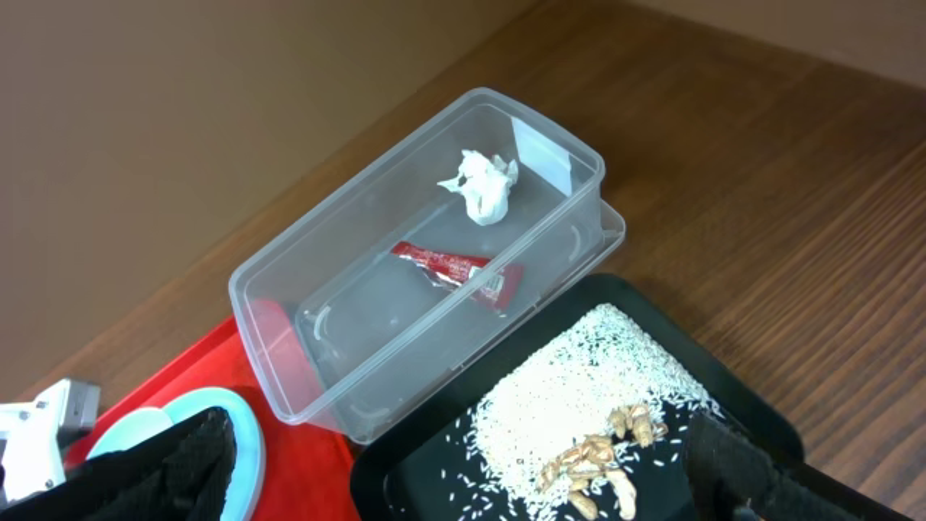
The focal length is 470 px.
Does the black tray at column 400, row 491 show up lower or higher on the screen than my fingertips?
Lower.

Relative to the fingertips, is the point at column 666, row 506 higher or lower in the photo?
Lower.

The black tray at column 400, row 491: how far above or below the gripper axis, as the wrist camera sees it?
10.1 inches down.

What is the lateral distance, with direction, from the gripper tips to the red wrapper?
0.3 inches left.

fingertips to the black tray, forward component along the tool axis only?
Around 7.6 inches.

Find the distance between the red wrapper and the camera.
Around 17.9 inches.

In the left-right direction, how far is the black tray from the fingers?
1.9 inches left.

